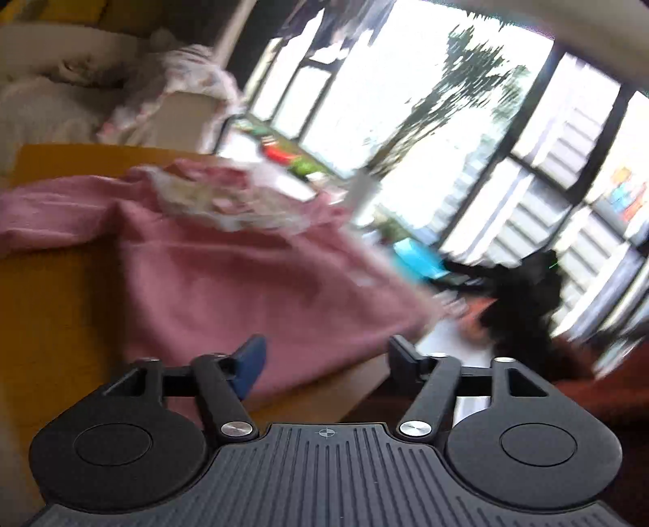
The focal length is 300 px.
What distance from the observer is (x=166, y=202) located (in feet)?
1.04

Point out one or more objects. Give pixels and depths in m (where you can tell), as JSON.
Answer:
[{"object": "wooden table", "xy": [48, 307]}, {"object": "pink garment", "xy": [227, 284], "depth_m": 0.279}, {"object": "lacy white collar", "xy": [211, 199], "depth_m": 0.370}]

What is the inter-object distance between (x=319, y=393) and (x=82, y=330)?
19.3 centimetres

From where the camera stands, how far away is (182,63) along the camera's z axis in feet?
2.39

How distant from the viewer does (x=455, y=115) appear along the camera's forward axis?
195.3 cm

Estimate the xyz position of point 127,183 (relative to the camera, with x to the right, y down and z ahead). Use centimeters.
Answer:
(-23.9, -10.2, 30.0)

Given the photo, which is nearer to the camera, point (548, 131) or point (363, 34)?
point (548, 131)

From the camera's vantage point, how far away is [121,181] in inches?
11.68

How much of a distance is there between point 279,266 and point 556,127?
2.35 metres

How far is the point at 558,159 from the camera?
5.268ft

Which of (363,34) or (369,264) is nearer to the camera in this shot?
(369,264)

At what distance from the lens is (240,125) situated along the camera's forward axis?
10.780 ft

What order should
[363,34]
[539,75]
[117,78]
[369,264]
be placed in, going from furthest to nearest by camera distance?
[363,34] > [539,75] > [117,78] > [369,264]

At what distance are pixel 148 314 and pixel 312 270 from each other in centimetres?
18.8

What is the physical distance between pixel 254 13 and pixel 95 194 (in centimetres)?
137.9

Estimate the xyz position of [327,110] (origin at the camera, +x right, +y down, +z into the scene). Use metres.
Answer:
(0.018, -1.623, 2.826)

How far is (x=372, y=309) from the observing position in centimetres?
35.7

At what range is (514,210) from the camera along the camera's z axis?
6.273ft
